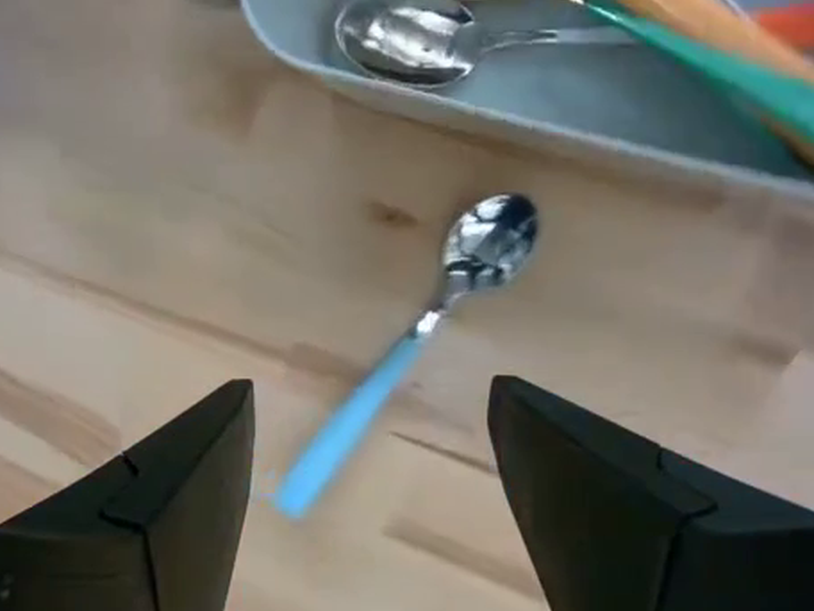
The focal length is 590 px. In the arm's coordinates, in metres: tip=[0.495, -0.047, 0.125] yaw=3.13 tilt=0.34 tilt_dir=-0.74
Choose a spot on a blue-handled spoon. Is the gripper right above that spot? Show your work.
Blue-handled spoon: pixel (413, 342)
Where the gripper would land: (438, 316)
Gap right in the image: about -0.010 m
Gap up in the image: about -0.010 m
Image right, in the arm's axes = (cos(yaw), sin(yaw)) = (cos(3.13), sin(3.13)) = (-1.000, 0.012)
Image up, in the arm's axes = (-sin(yaw), cos(yaw)) = (-0.012, -1.000)
Move = gap right * image right + gap up * image up = -0.010 * (-1.000, 0.012) + (-0.010) * (-0.012, -1.000) = (0.010, 0.010) m
Goal = tip + move = (0.495, -0.047) + (0.010, 0.010) = (0.505, -0.037) m
Length of the move = sqrt(0.010^2 + 0.010^2) = 0.014 m
Lined up (within 0.02 m)? 0.014 < 0.02, so yes
